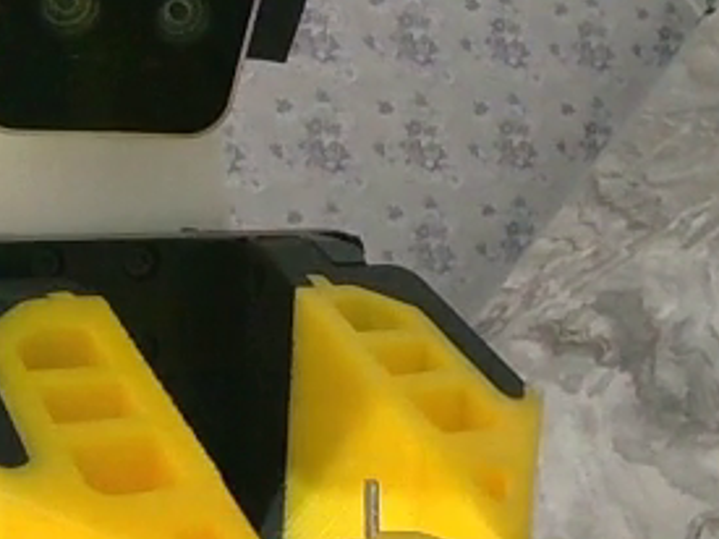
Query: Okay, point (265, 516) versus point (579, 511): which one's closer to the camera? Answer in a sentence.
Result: The closer one is point (265, 516).
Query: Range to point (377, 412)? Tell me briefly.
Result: Somewhere near 14.2cm.
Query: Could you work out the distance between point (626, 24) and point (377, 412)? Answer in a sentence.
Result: It's about 82.9cm.
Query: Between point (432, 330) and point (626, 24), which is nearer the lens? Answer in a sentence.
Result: It looks like point (432, 330) is nearer.
